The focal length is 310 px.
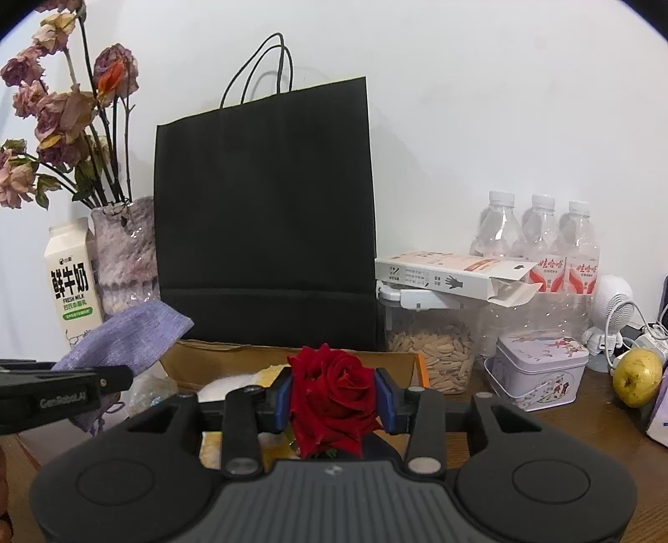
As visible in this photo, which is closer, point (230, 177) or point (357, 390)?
point (357, 390)

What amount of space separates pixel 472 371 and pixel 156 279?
16.56 inches

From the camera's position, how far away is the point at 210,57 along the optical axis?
0.34 m

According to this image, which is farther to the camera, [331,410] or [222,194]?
[222,194]

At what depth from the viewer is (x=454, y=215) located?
36.6 cm

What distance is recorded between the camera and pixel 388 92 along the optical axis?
328 millimetres

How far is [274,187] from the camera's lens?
0.908ft

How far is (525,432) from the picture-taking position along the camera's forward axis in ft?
0.20

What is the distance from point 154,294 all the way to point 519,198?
488mm

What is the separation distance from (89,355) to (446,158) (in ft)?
1.38

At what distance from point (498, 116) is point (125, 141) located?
563 millimetres

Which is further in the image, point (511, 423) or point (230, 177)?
point (230, 177)

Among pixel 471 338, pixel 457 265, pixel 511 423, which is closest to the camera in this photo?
pixel 511 423

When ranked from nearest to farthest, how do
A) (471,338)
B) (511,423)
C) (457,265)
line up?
(511,423) < (457,265) < (471,338)

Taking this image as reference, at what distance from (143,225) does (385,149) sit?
317mm

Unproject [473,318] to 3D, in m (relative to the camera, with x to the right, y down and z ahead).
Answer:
(0.142, 0.018, 0.296)

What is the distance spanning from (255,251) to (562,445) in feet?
0.96

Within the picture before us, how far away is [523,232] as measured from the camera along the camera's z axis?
0.35 metres

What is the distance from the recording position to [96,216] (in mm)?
297

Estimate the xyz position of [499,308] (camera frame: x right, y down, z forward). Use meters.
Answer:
(0.197, 0.009, 0.336)

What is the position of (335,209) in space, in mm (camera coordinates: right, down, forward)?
(0, -81, 267)

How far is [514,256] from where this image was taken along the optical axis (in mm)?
334

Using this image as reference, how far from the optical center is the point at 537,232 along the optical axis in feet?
1.10
